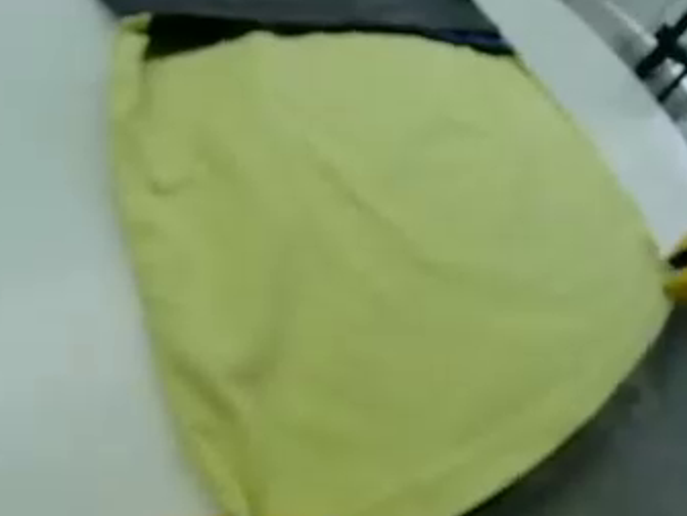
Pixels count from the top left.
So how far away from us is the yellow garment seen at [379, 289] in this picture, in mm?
approx. 163 mm

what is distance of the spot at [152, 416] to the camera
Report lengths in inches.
approx. 4.5 in

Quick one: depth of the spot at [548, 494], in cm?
approx. 15.6 cm

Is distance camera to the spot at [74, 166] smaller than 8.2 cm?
no

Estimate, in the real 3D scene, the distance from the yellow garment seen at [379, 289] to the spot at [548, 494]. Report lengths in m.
approx. 0.118 m

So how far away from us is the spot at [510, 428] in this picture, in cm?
approx. 15.6 cm

